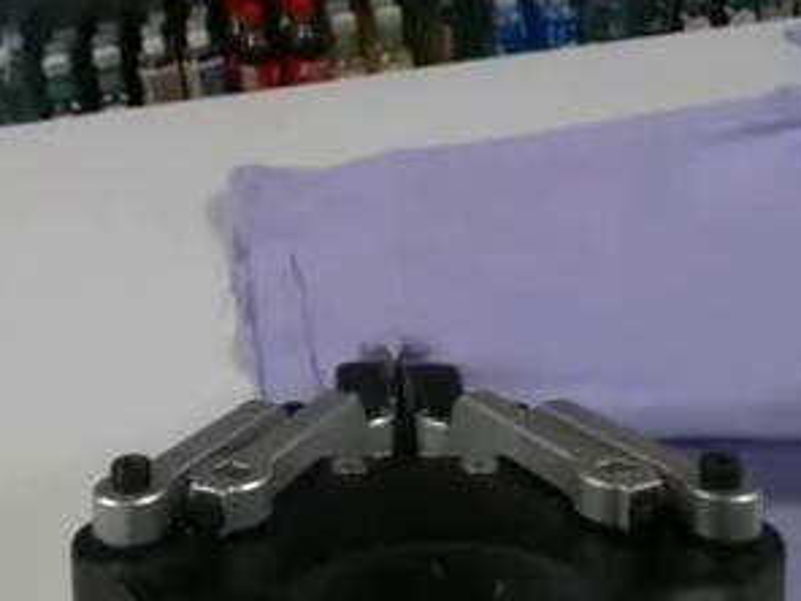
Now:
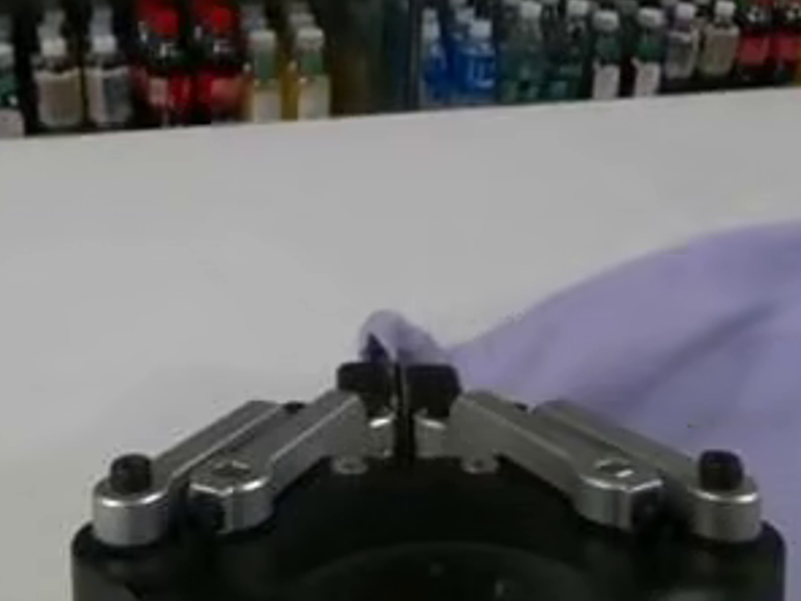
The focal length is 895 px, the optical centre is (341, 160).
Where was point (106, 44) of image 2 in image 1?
[200, 38]
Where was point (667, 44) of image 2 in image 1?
out of view
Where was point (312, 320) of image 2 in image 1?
[232, 248]
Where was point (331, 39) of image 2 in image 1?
[411, 15]
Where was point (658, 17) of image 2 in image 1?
out of view
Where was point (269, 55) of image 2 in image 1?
[351, 35]
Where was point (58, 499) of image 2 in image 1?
[5, 377]
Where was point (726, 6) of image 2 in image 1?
out of view
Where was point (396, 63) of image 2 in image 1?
[477, 34]
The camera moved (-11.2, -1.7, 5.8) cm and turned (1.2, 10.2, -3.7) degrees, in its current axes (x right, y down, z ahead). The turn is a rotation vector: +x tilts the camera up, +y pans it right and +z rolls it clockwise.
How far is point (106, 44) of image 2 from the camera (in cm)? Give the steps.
Match in image 1: (200, 38)
Lens distortion: small
Corrected for the turn = (200, 38) rotated by (-1.2, -10.2, 3.7) degrees = (39, 38)
Parallax in x = 39 - 106 = -67 px
Pixels from centre = 39 - 341 = -302 px
Depth = (focal length × move right - pixels from centre × move ahead) / parallax = (895 × (-11.2) - (-302) × 5.8) / (-67) = (-10024 - (-1751.6)) / (-67) = -8272.4 / (-67) = 123.5 cm
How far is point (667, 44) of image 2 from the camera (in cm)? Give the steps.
Match in image 1: out of view, so can't triangulate
Depth ≈ 146.3 cm
